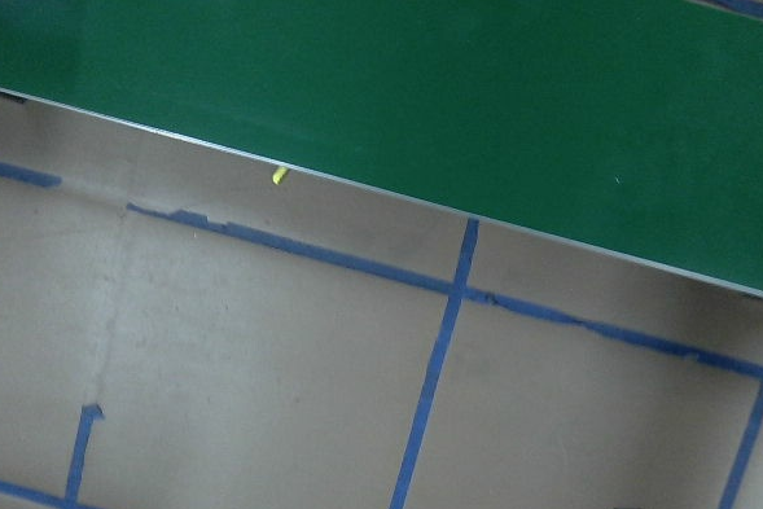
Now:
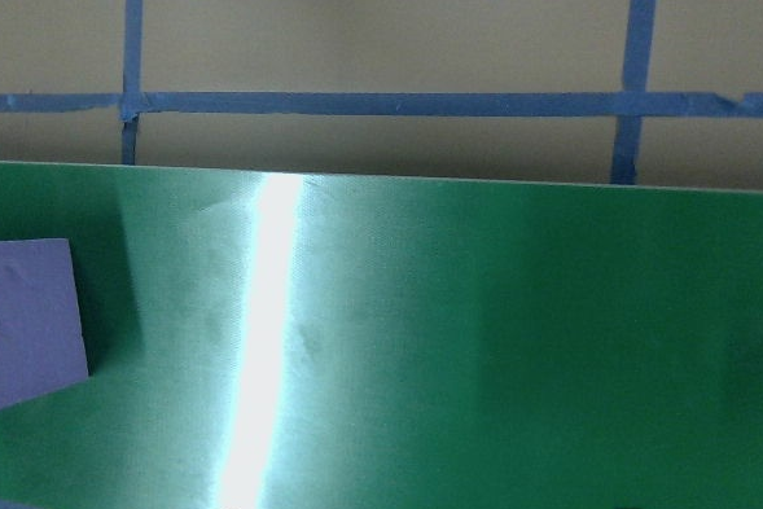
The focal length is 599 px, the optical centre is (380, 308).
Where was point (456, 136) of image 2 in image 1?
out of view
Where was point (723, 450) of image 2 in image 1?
[568, 127]
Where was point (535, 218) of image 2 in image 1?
out of view
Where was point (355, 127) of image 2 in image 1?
out of view
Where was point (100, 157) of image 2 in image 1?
out of view
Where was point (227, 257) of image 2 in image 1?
out of view
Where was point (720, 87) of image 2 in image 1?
out of view
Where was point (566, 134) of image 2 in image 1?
out of view
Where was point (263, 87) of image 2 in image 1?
out of view
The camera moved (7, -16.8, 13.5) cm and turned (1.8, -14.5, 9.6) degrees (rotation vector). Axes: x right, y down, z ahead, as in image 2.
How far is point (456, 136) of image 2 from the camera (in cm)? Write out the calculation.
In image 1: out of view, so can't triangulate
Estimated depth ~ 26.9 cm
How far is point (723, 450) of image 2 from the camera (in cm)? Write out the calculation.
In image 1: (568, 127)
Lens distortion: small
With the camera's turn undone = (568, 127) rotated by (-1.8, 14.5, -9.6) degrees = (712, 83)
Parallax in y = 83 - 450 = -367 px
Pixels from centre = 83 - 308 = -225 px
Depth = (focal length * move down - pixels from centre * move ahead) / parallax = (599 * (-16.8) - (-225) * 13.5) / (-367) = (-10063.2 - (-3037.5)) / (-367) = -7025.7 / (-367) = 19.1 cm
